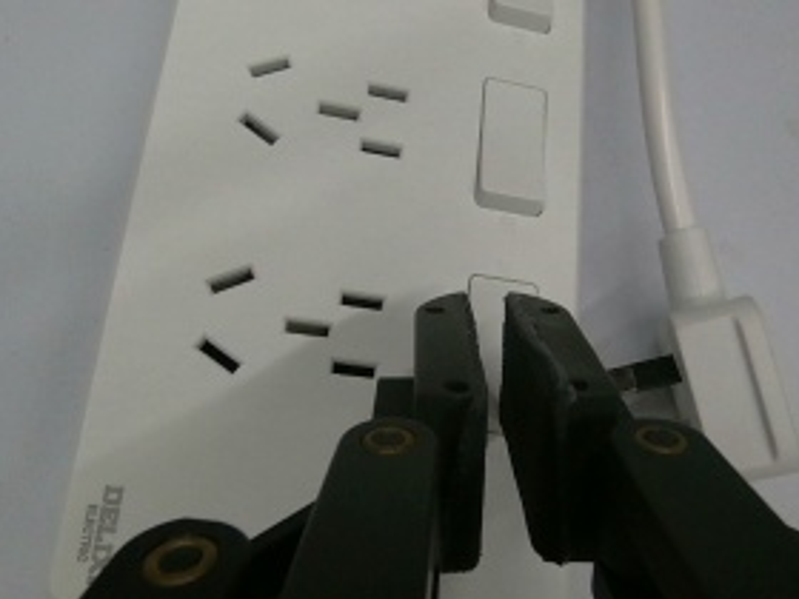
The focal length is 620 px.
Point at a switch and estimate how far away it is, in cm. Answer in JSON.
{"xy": [509, 186], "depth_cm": 12.0}
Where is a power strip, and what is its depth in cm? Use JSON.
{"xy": [358, 189], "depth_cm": 11.6}
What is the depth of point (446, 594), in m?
0.105
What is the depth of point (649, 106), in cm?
13.6
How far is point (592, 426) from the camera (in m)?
0.074
